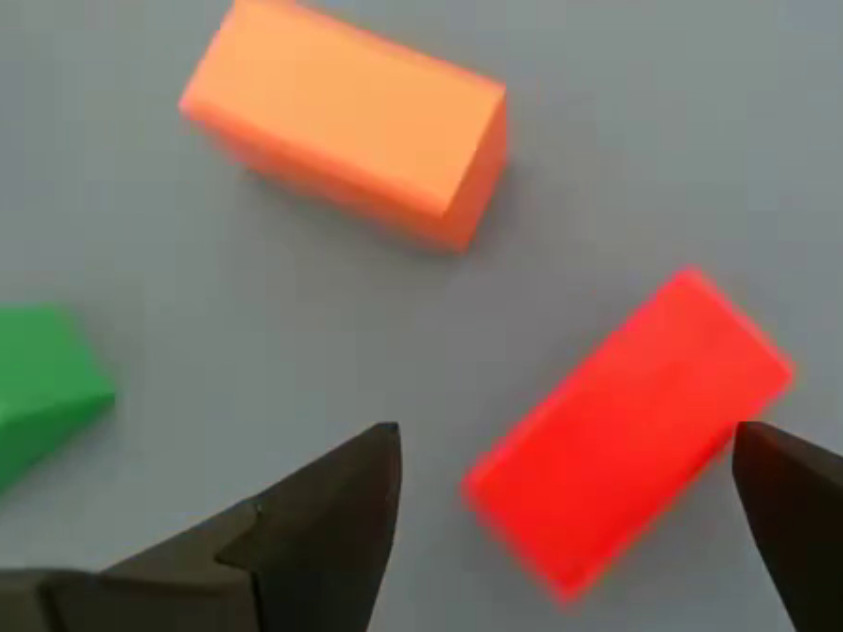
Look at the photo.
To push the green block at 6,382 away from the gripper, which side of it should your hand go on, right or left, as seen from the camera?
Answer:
right
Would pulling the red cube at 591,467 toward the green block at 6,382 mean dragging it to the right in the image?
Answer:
no
